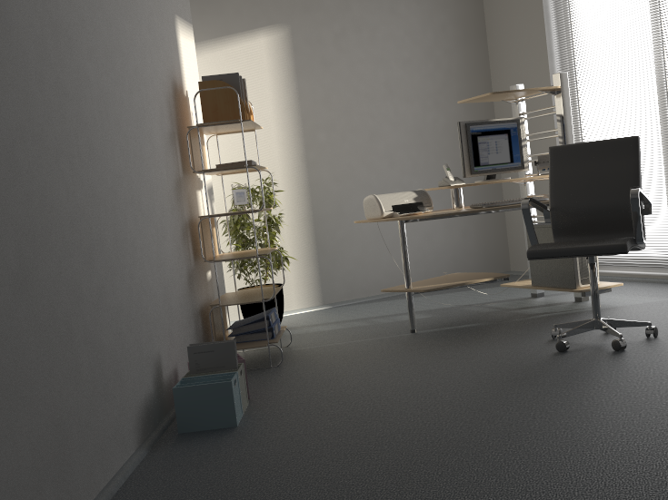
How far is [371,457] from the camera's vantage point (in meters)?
2.76

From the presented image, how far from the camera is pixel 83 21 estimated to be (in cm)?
306

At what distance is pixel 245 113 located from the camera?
15.4 ft

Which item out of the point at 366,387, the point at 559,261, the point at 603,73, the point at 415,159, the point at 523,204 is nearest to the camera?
the point at 366,387

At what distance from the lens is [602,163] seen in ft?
14.0

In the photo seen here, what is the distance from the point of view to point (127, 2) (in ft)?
12.3

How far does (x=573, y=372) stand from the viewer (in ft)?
11.7

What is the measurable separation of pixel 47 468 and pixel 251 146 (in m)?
4.35

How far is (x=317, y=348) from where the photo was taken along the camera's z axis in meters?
4.93

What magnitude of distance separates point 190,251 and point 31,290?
7.16ft

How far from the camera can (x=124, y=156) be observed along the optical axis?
3.42 metres

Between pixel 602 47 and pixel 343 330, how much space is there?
119 inches

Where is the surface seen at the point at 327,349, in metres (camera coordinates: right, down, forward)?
(-0.04, 0.60, 4.83)

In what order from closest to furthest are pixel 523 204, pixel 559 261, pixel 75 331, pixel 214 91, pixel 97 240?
pixel 75 331 < pixel 97 240 < pixel 523 204 < pixel 214 91 < pixel 559 261

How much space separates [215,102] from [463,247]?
10.9 ft

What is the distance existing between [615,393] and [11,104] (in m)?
2.41

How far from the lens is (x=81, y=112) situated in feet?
9.59

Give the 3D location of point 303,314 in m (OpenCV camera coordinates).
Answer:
(-0.24, 0.51, 6.46)

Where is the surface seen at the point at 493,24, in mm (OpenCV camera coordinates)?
(1451, -2045, 7234)

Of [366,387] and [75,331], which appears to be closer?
[75,331]

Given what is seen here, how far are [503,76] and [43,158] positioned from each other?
5.43 meters

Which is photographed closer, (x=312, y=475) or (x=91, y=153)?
(x=312, y=475)
